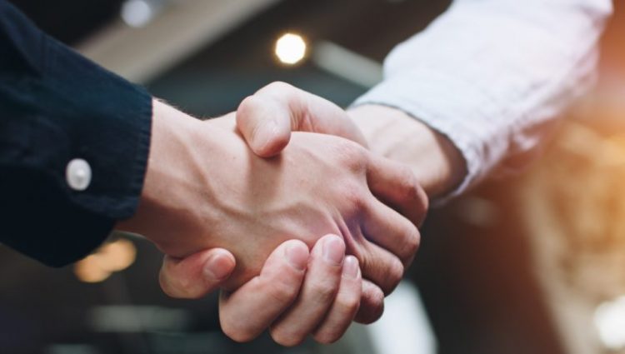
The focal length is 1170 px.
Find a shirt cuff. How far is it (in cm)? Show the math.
Pixel: (444, 117)
Edge pixels: (392, 77), (496, 160)
Size in the image = √((496 - 392)² + (160 - 77)²) = 133 px
Physical size ≈ 7.5 cm
Distance = focal length · physical size / size in the image = 1170 · 7.5 / 133 = 66.0 cm
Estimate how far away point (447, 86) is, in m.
0.667
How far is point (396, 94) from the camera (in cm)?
66.6
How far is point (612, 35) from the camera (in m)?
0.817
